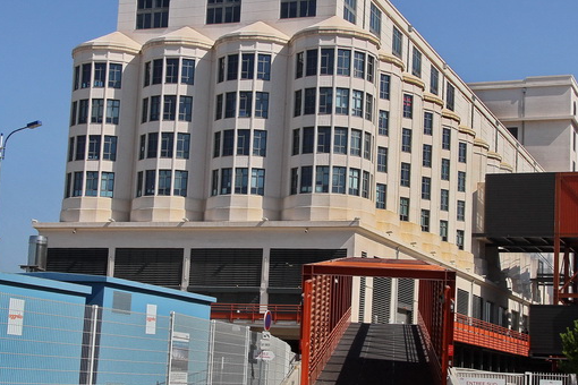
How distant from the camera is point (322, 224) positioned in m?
57.1

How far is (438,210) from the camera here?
7261cm

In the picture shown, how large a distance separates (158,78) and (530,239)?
29.4 metres

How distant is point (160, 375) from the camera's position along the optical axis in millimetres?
14591

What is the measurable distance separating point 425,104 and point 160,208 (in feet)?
75.5

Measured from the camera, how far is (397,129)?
66313 mm

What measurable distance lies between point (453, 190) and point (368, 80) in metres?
18.6

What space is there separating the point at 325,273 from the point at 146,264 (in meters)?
29.9

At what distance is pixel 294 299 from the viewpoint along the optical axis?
57.3 metres

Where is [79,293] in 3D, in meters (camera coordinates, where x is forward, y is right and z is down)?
(16.86, -3.66, 1.77)

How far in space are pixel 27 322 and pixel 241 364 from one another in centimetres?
534

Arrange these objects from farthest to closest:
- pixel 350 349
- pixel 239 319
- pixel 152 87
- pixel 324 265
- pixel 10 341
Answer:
pixel 152 87
pixel 239 319
pixel 350 349
pixel 324 265
pixel 10 341

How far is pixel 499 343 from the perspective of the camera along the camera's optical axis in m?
62.7

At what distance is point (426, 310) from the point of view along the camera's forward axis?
54.7 meters

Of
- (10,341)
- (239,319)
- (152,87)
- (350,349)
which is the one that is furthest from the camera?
(152,87)

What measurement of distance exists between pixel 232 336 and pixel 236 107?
44.9m

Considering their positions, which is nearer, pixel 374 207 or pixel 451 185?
pixel 374 207

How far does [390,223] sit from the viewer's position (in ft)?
206

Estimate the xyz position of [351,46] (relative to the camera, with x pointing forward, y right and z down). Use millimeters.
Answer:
(59566, 3907, -9042)

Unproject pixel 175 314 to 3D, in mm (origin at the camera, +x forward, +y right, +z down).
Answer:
(14641, -1734, 1855)

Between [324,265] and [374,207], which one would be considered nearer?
[324,265]

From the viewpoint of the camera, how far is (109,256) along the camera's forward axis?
62.0 m
